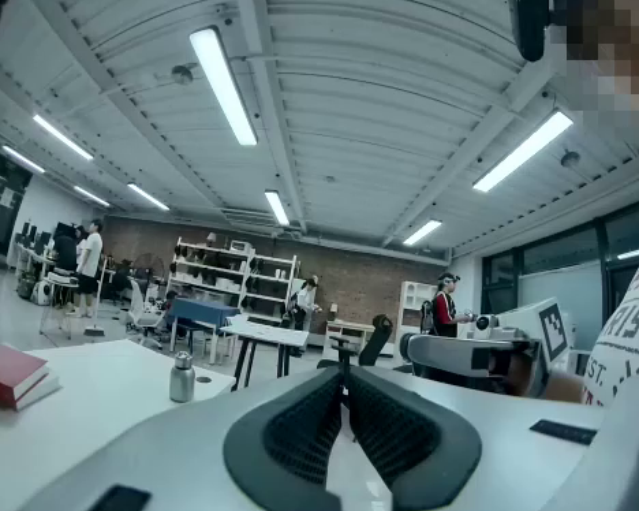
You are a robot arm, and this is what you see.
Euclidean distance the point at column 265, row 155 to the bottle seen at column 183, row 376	9 feet
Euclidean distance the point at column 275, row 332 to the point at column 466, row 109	9 feet
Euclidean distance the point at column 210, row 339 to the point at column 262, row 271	6 feet
